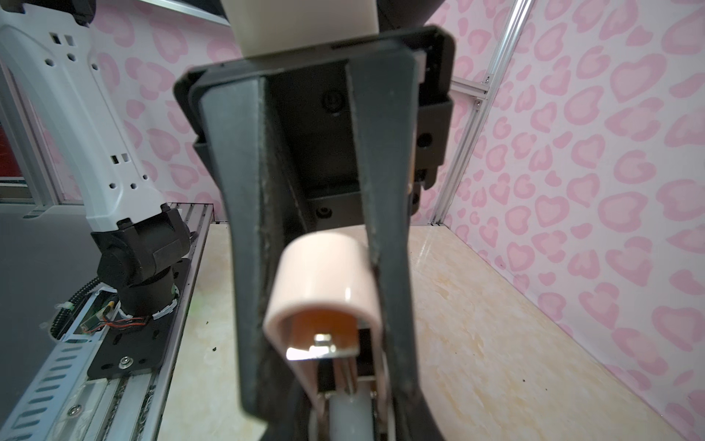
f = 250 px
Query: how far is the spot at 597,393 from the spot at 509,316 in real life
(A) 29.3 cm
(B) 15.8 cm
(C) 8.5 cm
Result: B
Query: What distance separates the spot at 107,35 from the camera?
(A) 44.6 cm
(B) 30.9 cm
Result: A
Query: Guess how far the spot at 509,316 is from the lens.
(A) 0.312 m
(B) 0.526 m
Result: B
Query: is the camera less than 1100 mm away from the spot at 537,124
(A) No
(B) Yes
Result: B
